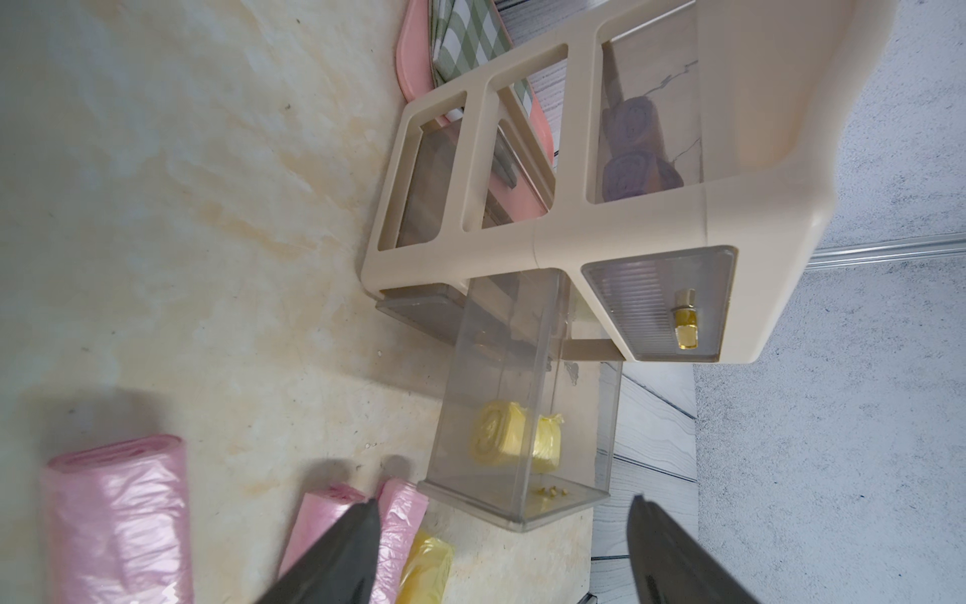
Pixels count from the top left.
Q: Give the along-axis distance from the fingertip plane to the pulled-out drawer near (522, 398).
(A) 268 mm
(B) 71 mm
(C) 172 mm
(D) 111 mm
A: B
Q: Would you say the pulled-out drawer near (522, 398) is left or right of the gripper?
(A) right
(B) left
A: A
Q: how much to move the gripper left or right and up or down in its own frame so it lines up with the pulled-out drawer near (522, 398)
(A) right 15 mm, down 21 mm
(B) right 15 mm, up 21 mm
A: A
